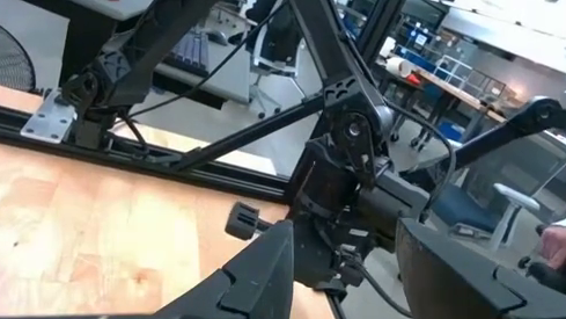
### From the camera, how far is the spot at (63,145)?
57.2cm.

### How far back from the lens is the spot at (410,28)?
496.6cm.

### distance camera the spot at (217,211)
61.2cm.

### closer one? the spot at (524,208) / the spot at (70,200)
The spot at (70,200).

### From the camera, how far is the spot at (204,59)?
103.7cm.

